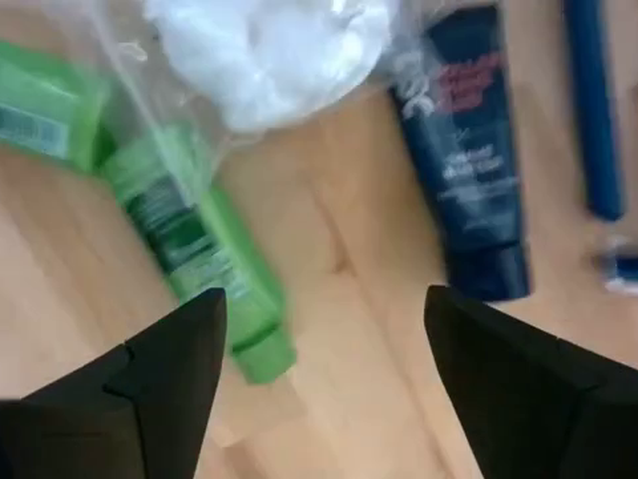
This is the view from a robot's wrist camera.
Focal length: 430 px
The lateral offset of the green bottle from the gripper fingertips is 4.4 cm to the left.
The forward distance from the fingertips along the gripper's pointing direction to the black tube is 5.3 cm.
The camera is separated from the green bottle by 14.9 cm.
